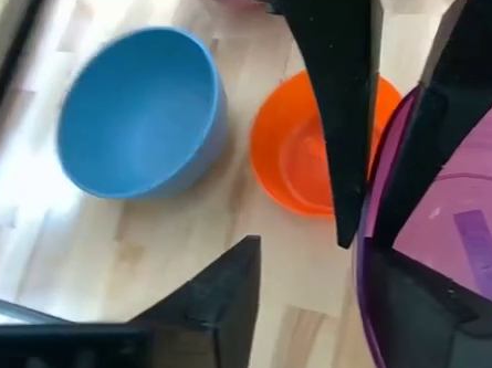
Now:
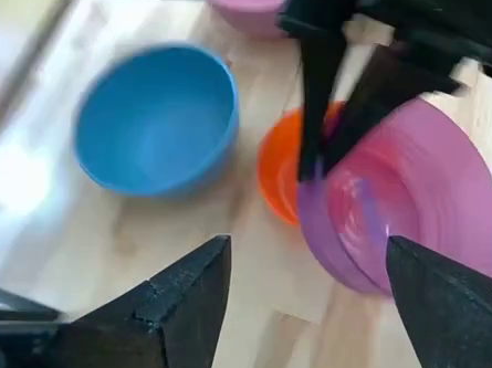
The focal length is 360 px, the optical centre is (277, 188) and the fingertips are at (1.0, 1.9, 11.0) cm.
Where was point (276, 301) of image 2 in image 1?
[291, 295]
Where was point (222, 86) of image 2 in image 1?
[202, 67]
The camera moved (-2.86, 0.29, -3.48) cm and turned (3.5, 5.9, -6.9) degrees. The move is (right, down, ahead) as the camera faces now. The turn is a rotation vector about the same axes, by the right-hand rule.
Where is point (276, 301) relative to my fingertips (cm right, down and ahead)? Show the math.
Same point in image 1: (291, 295)
Lens distortion: small
With the camera's turn undone = (291, 295) rotated by (-3.5, -5.9, 6.9) degrees = (239, 318)
Shift in x = 239 - 276 = -37 px
Pixels from centre = 239 - 277 = -38 px
Depth = (focal length * move right - pixels from centre * move ahead) / shift = (360 * (-2.86) - (-38) * (-3.48)) / (-37) = (-1029.6 - 132.24) / (-37) = -1161.84 / (-37) = 31.4 cm
Right of the camera = (x - centre x) * depth / focal length = (276 - 277) * 31.4 / 360 = -0.1 cm
Down from the camera = (y - centre y) * depth / focal length = (301 - 188) * 31.4 / 360 = 9.9 cm
Offset = (right, down, depth) - fingertips = (-0.1, 9.9, 31.4) - (1.0, 1.9, 11.0) = (-1.1, 8.0, 20.4) cm
Would the fingertips close on that exact spot? no
